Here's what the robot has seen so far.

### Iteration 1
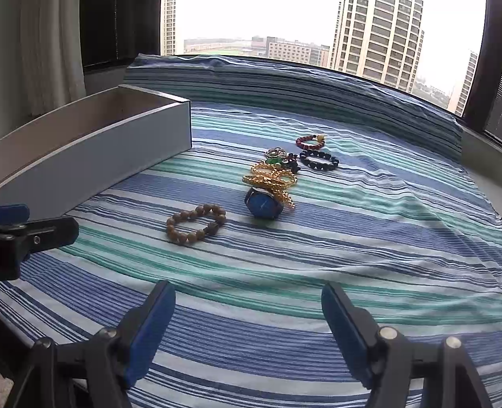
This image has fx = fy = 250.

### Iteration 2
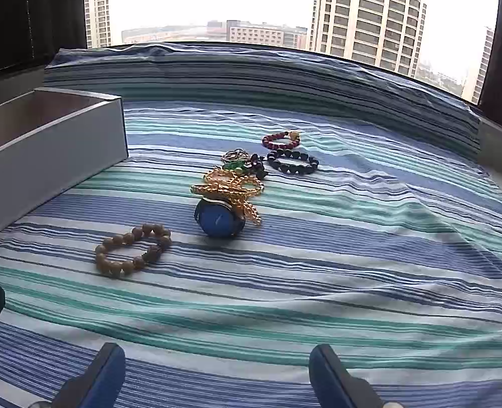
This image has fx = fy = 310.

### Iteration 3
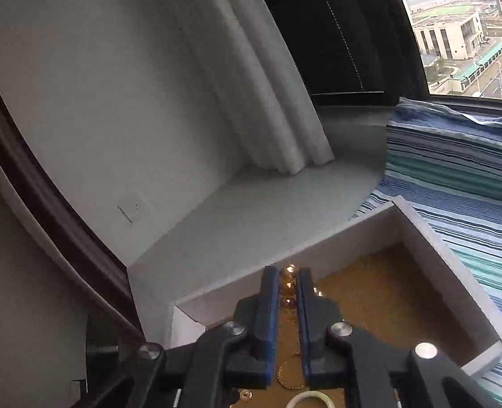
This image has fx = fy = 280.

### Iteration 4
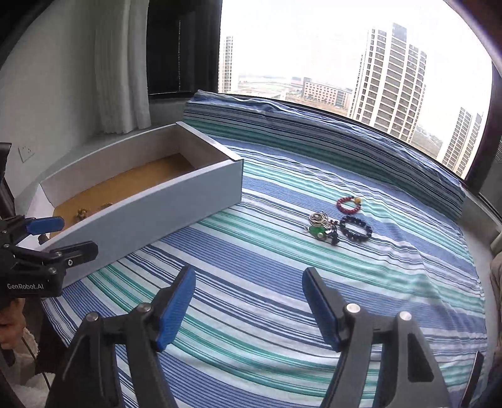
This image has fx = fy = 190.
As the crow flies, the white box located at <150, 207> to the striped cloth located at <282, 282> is 23 cm.
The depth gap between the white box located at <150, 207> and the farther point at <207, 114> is 38 cm.
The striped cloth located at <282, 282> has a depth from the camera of 28 cm.
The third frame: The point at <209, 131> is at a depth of 100 cm.
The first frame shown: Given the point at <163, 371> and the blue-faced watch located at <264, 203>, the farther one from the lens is the blue-faced watch located at <264, 203>.
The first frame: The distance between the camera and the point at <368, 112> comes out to 64 cm.
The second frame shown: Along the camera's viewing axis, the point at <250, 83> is 69 cm out.
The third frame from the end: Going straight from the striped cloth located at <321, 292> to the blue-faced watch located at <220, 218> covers 12 cm.
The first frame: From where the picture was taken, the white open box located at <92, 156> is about 31 cm away.
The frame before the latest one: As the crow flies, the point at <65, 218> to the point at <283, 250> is 73 cm.
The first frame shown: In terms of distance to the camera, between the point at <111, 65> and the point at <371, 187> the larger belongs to the point at <111, 65>.
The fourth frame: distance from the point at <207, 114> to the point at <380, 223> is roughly 68 cm
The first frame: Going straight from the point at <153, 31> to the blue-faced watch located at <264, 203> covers 88 cm.
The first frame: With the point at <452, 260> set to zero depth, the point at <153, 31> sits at 44 cm.
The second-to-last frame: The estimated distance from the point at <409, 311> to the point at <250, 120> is 69 cm.
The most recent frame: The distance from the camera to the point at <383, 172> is 51 cm.
